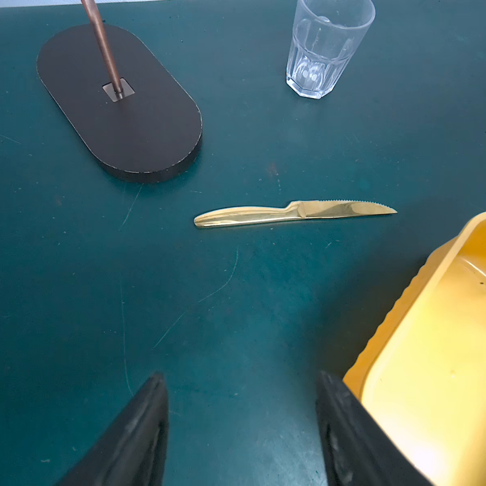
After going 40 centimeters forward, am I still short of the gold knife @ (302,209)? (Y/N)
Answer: N.
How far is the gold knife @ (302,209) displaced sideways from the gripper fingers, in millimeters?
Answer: 59 millimeters to the right.
